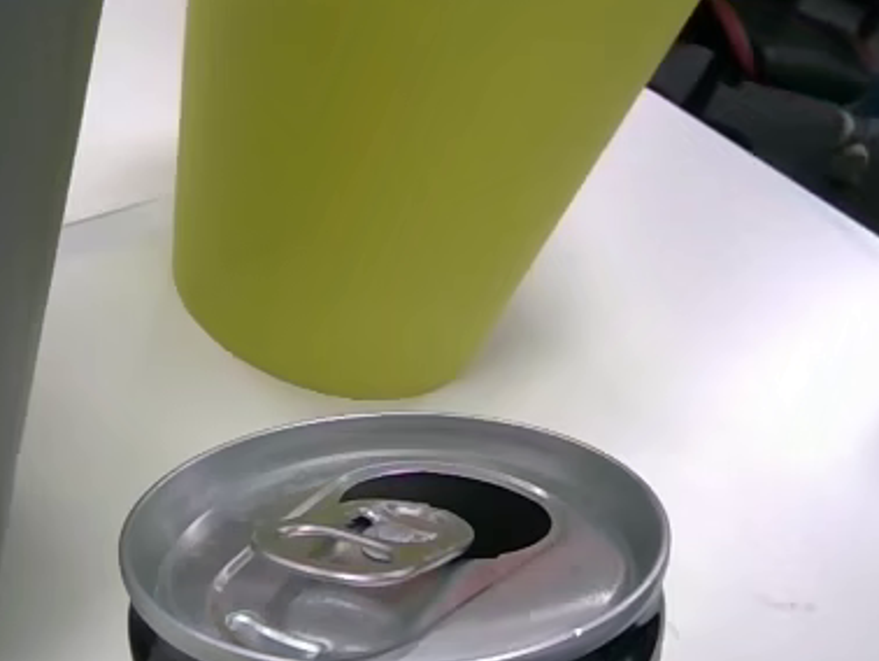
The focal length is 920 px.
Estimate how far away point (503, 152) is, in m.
0.314
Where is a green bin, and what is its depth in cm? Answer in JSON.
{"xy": [422, 59], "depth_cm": 28.3}
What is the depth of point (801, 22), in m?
2.437
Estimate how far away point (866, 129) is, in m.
3.082
